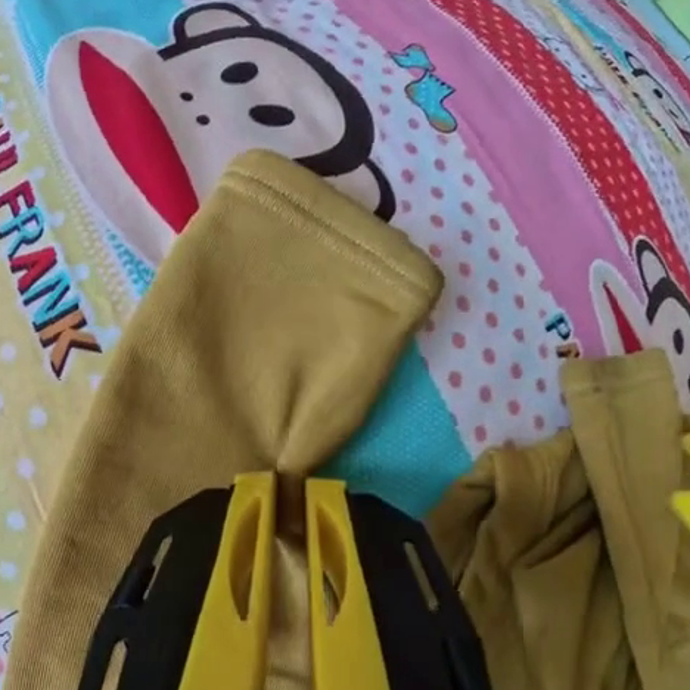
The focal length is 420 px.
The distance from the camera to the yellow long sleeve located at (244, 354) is 16 cm.
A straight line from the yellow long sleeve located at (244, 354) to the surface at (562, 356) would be 17 cm long.
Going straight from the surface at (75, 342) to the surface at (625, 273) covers 33 cm.
